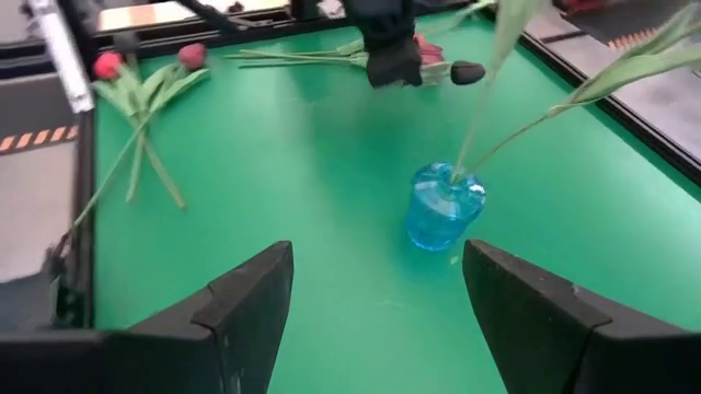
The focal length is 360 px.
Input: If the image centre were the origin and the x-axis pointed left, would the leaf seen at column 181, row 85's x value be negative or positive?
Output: positive
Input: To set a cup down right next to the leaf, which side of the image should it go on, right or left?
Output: left
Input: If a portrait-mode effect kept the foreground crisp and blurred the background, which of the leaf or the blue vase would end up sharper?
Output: the blue vase
